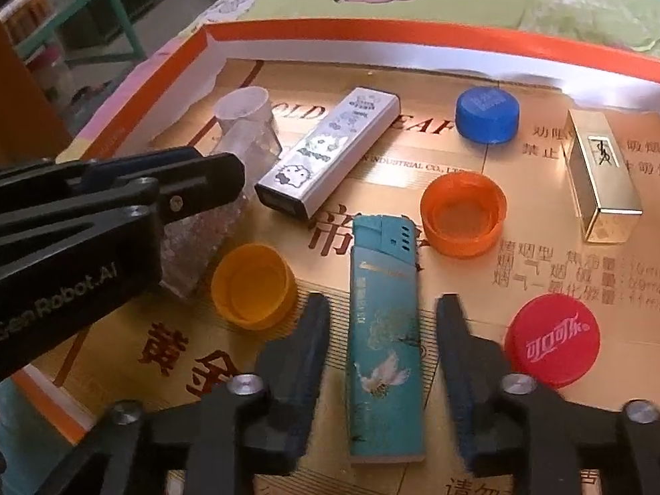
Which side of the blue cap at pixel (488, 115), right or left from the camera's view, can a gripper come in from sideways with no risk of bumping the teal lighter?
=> right
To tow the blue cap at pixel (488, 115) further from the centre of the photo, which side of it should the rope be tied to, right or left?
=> right
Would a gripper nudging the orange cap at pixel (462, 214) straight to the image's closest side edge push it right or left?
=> right
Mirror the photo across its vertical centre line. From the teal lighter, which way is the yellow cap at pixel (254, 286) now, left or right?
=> right
